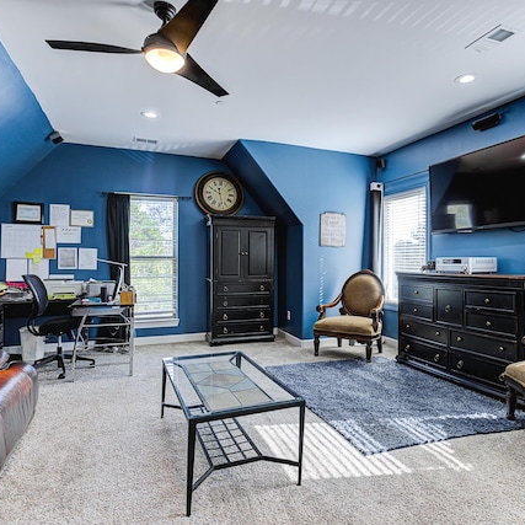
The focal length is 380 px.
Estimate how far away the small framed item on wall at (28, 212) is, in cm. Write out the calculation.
Edges: (12, 213), (43, 213)
Actual size ≈ 35.9 cm
Size in the image = 43 − 12 = 31 px
Depth = focal length × actual size / size in the image = 380 × 35.9 / 31 = 440.1 cm
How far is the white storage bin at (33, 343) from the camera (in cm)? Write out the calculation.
Edges: (26, 326), (29, 363)
Actual size ≈ 39.7 cm
Size in the image = √((29 − 26)² + (363 − 326)²) = 37 px
Depth = focal length × actual size / size in the image = 380 × 39.7 / 37 = 407.7 cm
